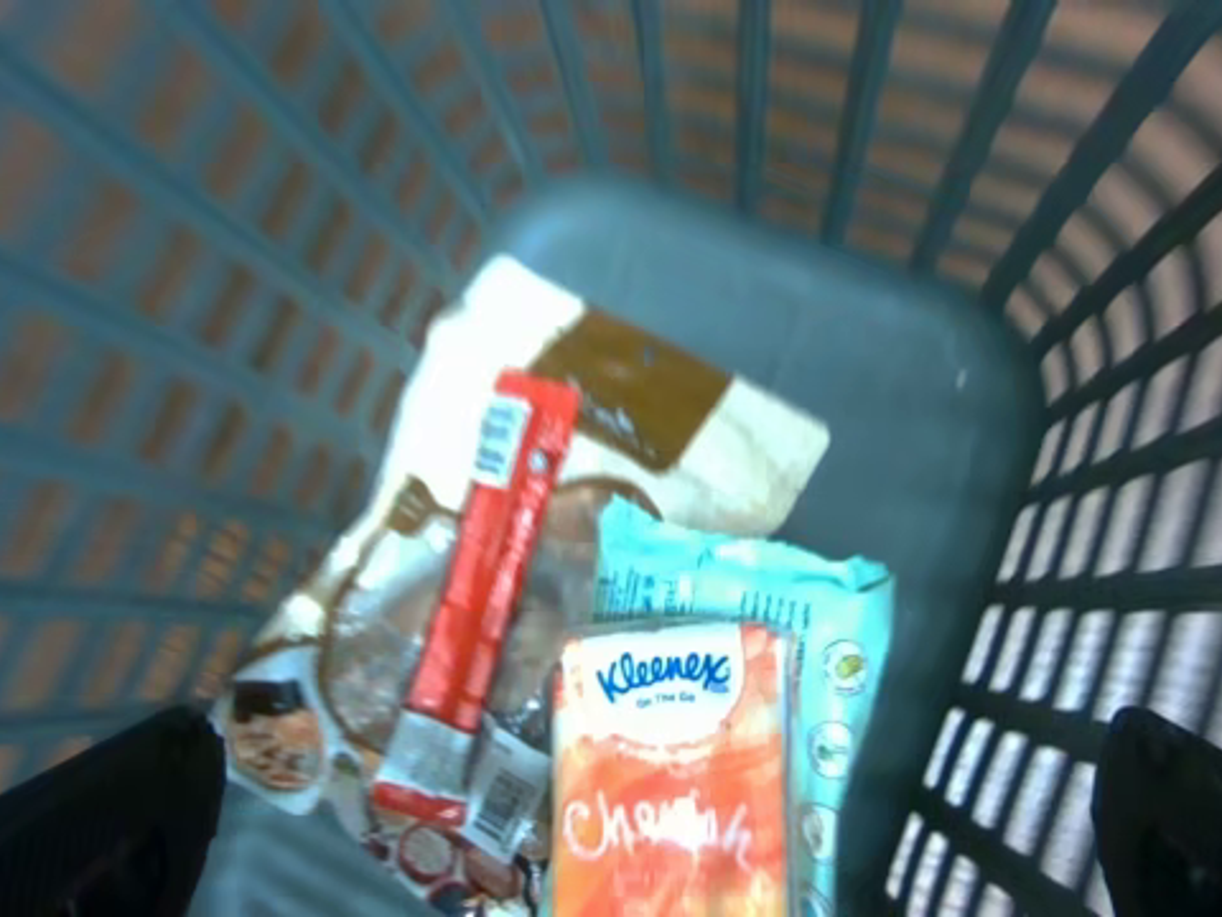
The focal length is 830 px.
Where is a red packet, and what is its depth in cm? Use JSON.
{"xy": [421, 788], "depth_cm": 28.2}
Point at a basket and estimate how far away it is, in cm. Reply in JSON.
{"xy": [1042, 227], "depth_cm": 25.6}
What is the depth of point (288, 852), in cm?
31.1
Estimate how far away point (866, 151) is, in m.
0.264
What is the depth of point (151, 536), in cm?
24.0
